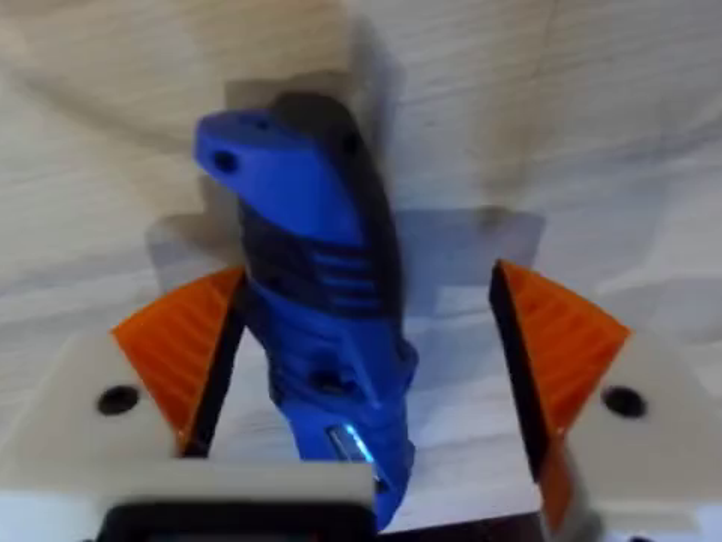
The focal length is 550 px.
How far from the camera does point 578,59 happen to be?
176 mm

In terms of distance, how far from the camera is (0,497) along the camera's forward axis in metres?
0.100

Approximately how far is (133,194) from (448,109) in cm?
11.2

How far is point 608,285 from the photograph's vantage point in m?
0.234

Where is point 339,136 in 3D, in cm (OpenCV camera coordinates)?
(-0.7, -4.5, 18.3)

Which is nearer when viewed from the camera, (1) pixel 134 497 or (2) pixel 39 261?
(1) pixel 134 497

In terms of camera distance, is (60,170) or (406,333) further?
(406,333)

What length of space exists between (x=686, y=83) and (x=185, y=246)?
18.3 cm

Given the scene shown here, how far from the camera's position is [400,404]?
0.223 meters

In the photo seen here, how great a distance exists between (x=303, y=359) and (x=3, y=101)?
126mm

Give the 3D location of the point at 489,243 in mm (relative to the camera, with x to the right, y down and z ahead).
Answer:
(50, -11, 216)

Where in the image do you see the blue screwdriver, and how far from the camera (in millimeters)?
(310, 226), 163 millimeters

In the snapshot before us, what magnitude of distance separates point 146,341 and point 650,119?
17.7cm

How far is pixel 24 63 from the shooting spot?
0.162 m

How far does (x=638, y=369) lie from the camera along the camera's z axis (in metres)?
0.127

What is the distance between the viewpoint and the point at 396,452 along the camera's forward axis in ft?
0.760

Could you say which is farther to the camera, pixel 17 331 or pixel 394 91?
pixel 17 331

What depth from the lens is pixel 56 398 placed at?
12.2cm
